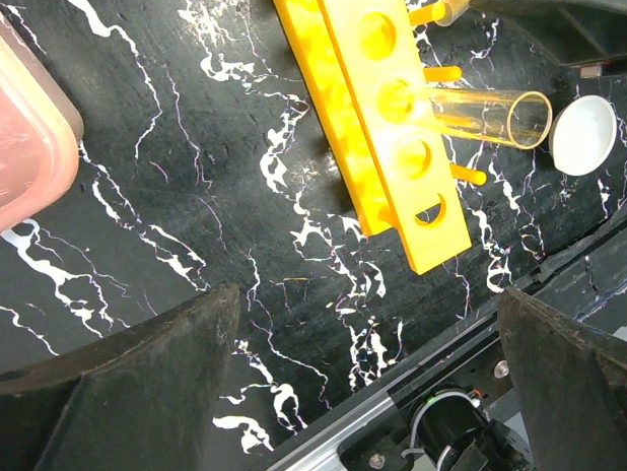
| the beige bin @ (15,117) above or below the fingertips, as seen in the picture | Above |
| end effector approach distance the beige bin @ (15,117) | 4 cm |
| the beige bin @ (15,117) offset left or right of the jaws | Left: 12 cm |
